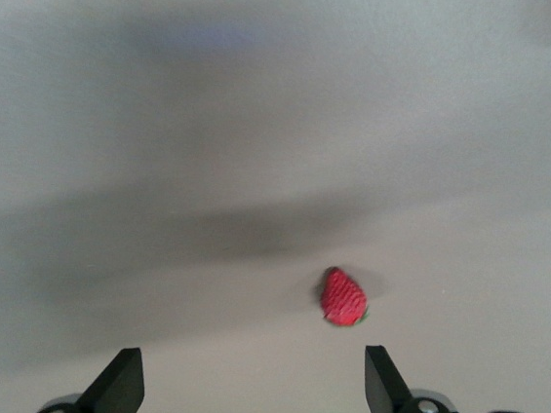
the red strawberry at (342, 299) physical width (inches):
1.1
